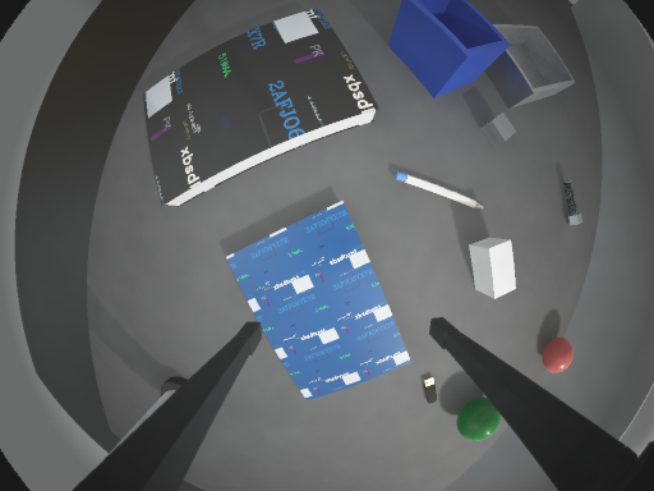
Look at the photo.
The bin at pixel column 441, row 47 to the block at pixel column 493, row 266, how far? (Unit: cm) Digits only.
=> 22.1
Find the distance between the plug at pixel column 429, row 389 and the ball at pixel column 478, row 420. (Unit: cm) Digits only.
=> 8.6
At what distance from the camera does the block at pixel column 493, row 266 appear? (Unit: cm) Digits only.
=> 19.9
